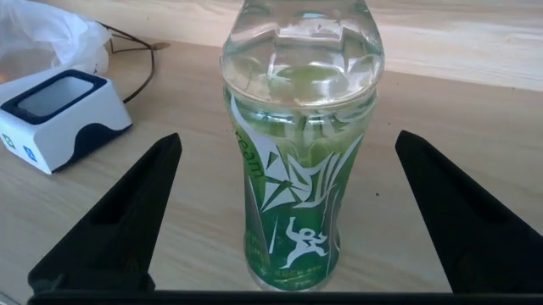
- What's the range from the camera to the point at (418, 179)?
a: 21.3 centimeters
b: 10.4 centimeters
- b
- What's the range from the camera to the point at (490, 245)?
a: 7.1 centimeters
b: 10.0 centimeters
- a
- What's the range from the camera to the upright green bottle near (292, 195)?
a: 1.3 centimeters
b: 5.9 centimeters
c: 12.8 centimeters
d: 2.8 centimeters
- c
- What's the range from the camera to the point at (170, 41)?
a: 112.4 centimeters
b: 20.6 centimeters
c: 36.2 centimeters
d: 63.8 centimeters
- d
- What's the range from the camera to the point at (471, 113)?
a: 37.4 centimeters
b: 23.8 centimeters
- a
